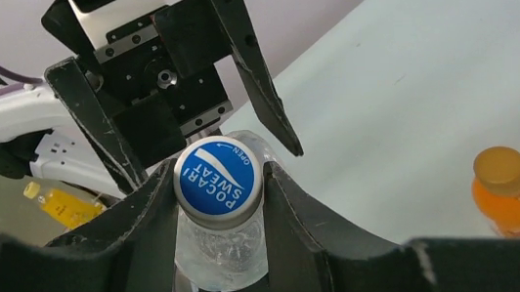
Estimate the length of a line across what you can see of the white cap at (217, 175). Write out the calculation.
True span ≈ 3.0 cm
Opposite edges: (217, 136), (217, 229)
Span in the image = 229 - 136 = 93 px
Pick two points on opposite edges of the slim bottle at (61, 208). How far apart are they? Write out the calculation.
True span ≈ 6.1 cm
Opposite edges: (57, 221), (67, 192)
Span in the image = √((67 - 57)² + (221 - 192)²) = 31 px
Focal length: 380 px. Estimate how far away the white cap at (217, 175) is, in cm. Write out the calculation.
Depth = focal length · true span / span in the image = 380 · 3.0 / 93 = 12.3 cm
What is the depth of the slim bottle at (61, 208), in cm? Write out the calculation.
Depth = focal length · true span / span in the image = 380 · 6.1 / 31 = 74.8 cm
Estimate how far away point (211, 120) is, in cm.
30.1
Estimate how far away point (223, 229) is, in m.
0.125
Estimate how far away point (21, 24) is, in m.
0.705
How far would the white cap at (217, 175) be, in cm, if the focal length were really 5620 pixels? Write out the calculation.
Depth = focal length · true span / span in the image = 5620 · 3.0 / 93 = 181.3 cm
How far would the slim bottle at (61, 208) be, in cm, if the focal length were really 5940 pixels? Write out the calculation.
Depth = focal length · true span / span in the image = 5940 · 6.1 / 31 = 1168.8 cm
